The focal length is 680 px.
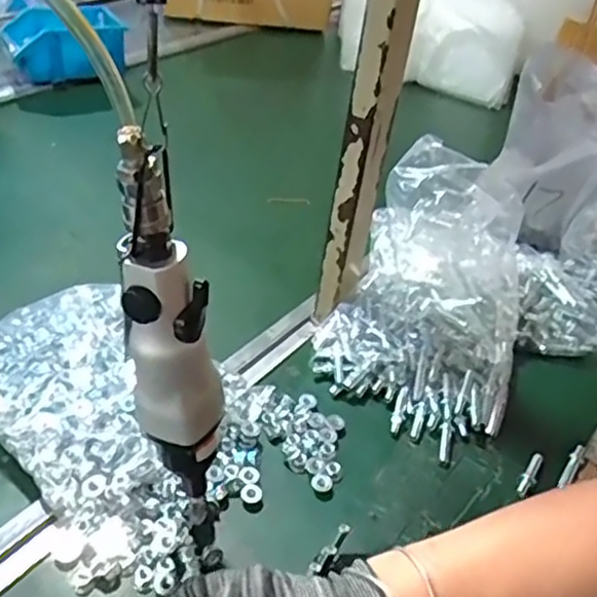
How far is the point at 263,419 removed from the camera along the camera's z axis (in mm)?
587

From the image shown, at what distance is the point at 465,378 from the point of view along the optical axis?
635 millimetres

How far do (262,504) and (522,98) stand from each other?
1.894 ft

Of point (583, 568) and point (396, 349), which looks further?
point (396, 349)

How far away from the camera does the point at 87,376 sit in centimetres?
56.4

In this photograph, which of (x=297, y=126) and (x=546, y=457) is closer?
(x=546, y=457)

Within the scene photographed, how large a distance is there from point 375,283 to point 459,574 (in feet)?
1.145

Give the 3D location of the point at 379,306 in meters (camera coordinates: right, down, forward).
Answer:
(0.081, 0.008, 0.675)

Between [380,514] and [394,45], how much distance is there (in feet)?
1.201

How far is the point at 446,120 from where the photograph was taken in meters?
1.246

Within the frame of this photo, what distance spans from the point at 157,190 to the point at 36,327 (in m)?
0.326

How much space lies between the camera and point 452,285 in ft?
2.329

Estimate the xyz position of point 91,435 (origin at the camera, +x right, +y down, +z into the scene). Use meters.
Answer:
(-0.159, 0.105, 0.518)

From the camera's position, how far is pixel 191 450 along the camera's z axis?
43.0 cm

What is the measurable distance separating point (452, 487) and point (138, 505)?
26.0 centimetres

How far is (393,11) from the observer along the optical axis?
1.643 feet

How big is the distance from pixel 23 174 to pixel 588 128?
2.267ft

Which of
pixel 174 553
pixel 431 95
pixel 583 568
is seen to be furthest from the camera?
pixel 431 95

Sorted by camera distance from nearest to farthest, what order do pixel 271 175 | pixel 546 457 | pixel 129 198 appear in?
pixel 129 198 < pixel 546 457 < pixel 271 175

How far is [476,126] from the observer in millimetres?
1217

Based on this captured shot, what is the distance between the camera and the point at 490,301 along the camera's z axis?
708 millimetres

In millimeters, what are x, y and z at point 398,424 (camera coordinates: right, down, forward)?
(89, 113, 604)

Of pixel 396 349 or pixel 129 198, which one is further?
pixel 396 349
